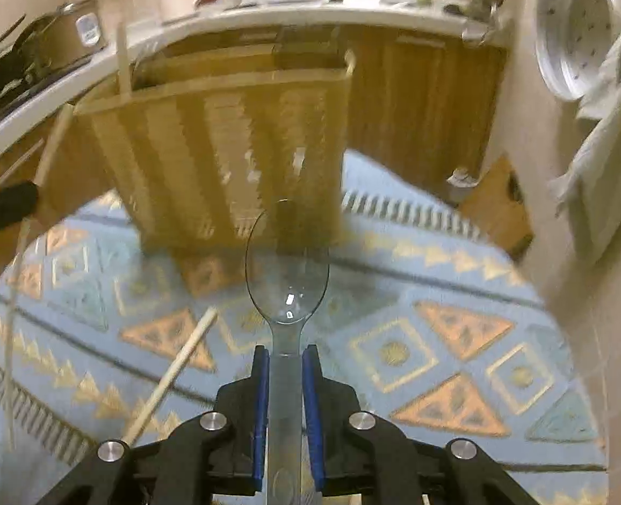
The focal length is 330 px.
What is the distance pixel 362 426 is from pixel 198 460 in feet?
0.135

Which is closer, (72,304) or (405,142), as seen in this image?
(72,304)

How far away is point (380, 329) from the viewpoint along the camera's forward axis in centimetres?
22.5

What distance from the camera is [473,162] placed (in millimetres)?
1050

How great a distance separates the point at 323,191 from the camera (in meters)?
0.232

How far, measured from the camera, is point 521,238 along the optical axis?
24.47 inches

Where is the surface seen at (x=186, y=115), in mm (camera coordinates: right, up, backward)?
(-72, 84, -177)

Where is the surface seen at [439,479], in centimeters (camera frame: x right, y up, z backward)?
(3.2, -5.3, -6.1)

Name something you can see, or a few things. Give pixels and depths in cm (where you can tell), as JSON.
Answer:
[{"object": "clear plastic spoon", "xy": [287, 262]}, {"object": "holder", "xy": [229, 155], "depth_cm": 20.3}]

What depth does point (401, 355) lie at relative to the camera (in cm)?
21.1

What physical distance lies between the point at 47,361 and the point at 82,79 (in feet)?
2.323

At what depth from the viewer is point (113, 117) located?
0.175 meters

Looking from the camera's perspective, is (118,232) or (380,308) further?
(118,232)

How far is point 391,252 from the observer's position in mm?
271

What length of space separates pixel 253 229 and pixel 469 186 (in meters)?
0.949

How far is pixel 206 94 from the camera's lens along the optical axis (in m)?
0.167

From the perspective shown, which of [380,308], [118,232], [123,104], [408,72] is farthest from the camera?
[408,72]

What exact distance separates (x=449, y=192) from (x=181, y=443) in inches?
44.41
